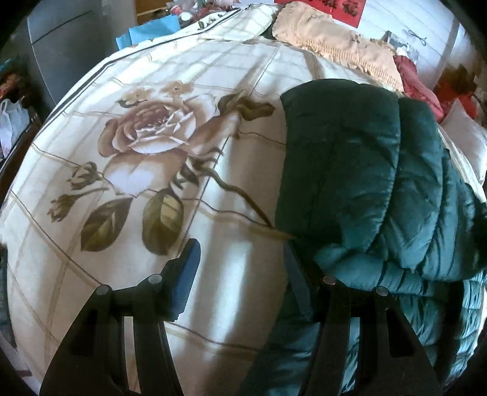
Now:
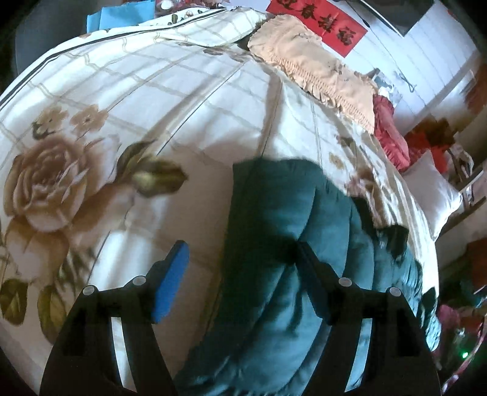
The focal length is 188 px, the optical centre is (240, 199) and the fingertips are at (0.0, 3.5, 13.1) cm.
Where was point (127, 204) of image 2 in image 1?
[237, 122]
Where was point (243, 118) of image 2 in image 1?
[298, 78]
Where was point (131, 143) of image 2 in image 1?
[223, 95]
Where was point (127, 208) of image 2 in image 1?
[238, 125]
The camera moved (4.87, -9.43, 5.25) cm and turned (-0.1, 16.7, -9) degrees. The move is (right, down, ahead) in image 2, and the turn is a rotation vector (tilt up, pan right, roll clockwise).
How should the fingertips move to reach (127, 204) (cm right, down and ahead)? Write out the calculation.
Match in image 1: (237, 122)
Lens distortion: too large to triangulate
Depth ≈ 13.8 cm
Right of the camera ≈ -9.6 cm
Down from the camera ≈ 0.4 cm
From the fingertips = (right, down, depth) - fingertips = (-9.6, 0.4, 13.8) - (0.0, 3.5, 13.1) = (-9.6, -3.1, 0.7) cm
Would the fingertips close on that exact spot? no
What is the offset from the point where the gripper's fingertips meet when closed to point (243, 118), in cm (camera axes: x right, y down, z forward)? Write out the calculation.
Match in image 1: (298, 78)
Lens distortion: too large to triangulate
Depth ≈ 25.6 cm
Right of the camera ≈ 0.4 cm
Down from the camera ≈ -11.8 cm
From the fingertips = (right, down, depth) - fingertips = (0.4, -11.8, 25.6) - (0.0, 3.5, 13.1) = (0.4, -15.3, 12.5) cm
Would the fingertips close on that exact spot? no
